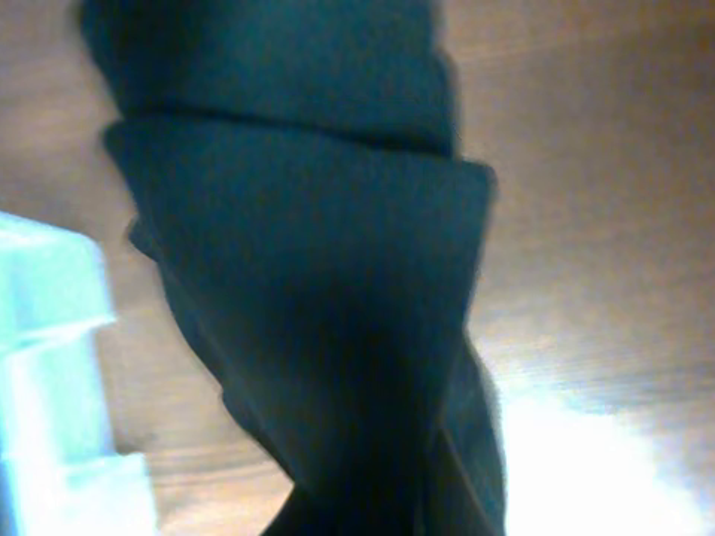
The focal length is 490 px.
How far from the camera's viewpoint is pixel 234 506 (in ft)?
1.199

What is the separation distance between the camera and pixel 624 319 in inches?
14.06

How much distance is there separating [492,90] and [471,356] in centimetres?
19.9

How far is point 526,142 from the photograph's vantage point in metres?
0.358

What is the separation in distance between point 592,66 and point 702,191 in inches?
4.90

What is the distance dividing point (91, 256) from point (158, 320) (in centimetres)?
6.9

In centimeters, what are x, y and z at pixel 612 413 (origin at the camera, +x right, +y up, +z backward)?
(19.1, -10.9, -35.8)

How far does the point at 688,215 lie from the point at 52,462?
0.512 m

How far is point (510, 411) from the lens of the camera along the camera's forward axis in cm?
36.0

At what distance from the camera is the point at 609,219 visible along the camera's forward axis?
0.357 meters

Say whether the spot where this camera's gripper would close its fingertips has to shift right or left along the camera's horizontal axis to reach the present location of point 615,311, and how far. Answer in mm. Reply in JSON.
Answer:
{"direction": "right", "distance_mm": 192}

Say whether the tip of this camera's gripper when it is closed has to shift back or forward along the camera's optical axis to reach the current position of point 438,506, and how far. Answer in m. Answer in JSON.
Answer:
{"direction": "back", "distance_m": 0.034}

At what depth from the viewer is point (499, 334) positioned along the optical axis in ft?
1.179

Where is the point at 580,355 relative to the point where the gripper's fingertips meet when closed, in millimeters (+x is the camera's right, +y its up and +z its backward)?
(166, -31, -263)

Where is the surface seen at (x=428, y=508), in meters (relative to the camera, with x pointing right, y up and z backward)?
(0.009, -0.030, -0.061)

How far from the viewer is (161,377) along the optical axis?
0.366m

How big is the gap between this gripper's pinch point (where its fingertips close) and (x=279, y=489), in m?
0.306

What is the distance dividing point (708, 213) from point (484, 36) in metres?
0.213

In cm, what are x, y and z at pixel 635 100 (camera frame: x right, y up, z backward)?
(20.8, 12.5, -35.6)

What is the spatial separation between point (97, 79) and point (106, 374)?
224 millimetres

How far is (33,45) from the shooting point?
1.206ft

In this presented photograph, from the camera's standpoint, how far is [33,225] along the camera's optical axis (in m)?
0.363
